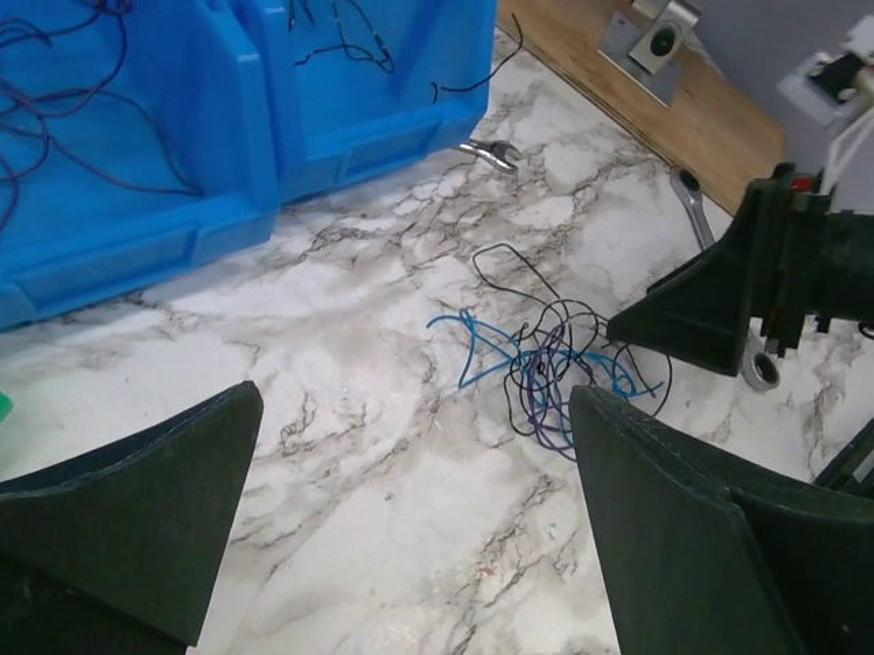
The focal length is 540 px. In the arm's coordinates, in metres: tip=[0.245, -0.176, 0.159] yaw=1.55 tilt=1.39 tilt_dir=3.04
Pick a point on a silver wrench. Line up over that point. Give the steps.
Silver wrench: pixel (759, 371)
Going straight down, the gripper lands at: (306, 499)
Gap right in the picture: about 0.372 m
Gap up in the picture: about 0.135 m
Picture right, in the arm's axes = (cos(yaw), sin(yaw)) = (cos(1.55), sin(1.55)) = (0.021, 1.000)
Picture up, in the arm's axes = (-sin(yaw), cos(yaw)) = (-1.000, 0.021)
Move = gap right * picture right + gap up * picture up = 0.372 * (0.021, 1.000) + 0.135 * (-1.000, 0.021) = (-0.127, 0.375) m
Target = tip + move = (0.245, -0.176) + (-0.127, 0.375) = (0.118, 0.199) m
Distance to move = sqrt((-0.127)^2 + 0.375^2) = 0.396 m
Lined up before moving (within 0.02 m)? 0.396 >= 0.02, so no
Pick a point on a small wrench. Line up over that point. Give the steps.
Small wrench: pixel (499, 153)
Going straight down, the gripper lands at: (306, 499)
Gap right in the picture: about 0.118 m
Gap up in the picture: about 0.277 m
Picture right, in the arm's axes = (cos(yaw), sin(yaw)) = (cos(1.55), sin(1.55)) = (0.021, 1.000)
Picture up, in the arm's axes = (-sin(yaw), cos(yaw)) = (-1.000, 0.021)
Move = gap right * picture right + gap up * picture up = 0.118 * (0.021, 1.000) + 0.277 * (-1.000, 0.021) = (-0.275, 0.124) m
Target = tip + move = (0.245, -0.176) + (-0.275, 0.124) = (-0.030, -0.052) m
Distance to move = sqrt((-0.275)^2 + 0.124^2) = 0.302 m
Lined up before moving (within 0.02 m)? 0.302 >= 0.02, so no
